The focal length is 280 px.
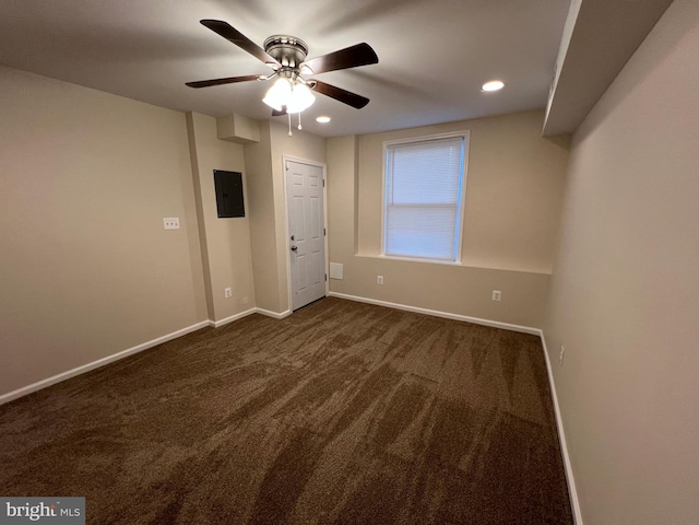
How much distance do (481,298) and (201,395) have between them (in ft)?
10.0

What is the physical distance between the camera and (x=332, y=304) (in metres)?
4.14

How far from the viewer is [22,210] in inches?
80.0

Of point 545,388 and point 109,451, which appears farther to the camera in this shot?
point 545,388

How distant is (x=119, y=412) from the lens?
1.97m

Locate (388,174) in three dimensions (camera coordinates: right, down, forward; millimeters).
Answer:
(532, -1207, 3816)

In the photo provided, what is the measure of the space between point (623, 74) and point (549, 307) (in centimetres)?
206

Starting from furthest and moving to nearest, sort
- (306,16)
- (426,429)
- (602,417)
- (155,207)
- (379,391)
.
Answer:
(155,207) > (379,391) > (426,429) > (306,16) > (602,417)

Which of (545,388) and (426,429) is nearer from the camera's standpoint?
(426,429)

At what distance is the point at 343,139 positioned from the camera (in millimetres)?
3920

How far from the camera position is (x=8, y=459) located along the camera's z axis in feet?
5.24

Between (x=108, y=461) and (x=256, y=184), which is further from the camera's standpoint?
(x=256, y=184)

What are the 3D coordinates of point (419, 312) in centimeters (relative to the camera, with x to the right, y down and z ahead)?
(96, 68, 378)

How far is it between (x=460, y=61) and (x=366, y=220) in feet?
7.85

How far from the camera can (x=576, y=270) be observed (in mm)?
1916

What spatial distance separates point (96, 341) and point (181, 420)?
1322mm

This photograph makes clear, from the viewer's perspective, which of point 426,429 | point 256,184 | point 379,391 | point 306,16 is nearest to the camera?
point 306,16

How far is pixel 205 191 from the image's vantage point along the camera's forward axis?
3055 mm

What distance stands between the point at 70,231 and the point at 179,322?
1305 millimetres

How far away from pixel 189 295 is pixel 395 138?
125 inches

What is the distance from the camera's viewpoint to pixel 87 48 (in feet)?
5.53

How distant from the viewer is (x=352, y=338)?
121 inches

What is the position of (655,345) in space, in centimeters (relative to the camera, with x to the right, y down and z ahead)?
(94, 25, 85)
